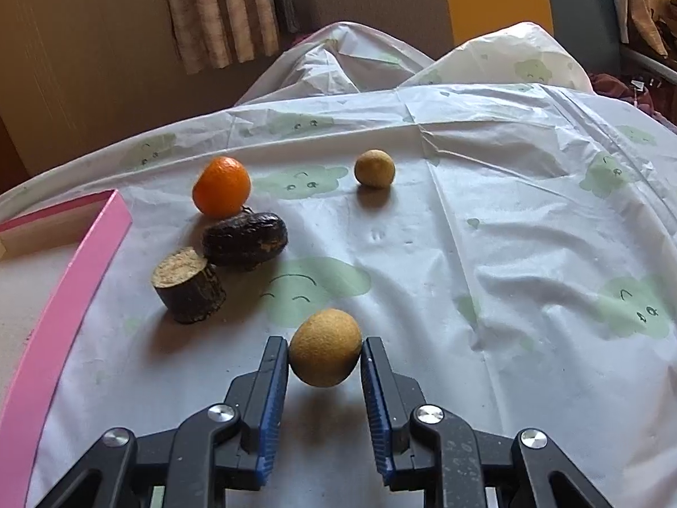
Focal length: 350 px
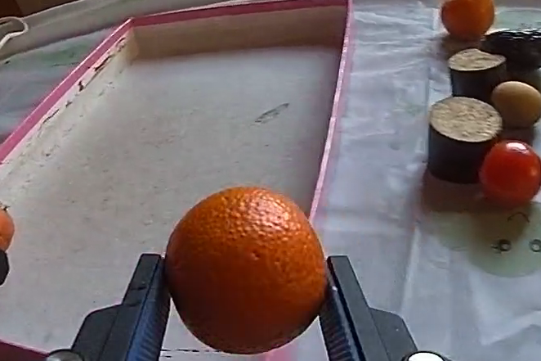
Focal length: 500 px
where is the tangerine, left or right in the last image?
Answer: right
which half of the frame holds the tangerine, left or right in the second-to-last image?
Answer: left
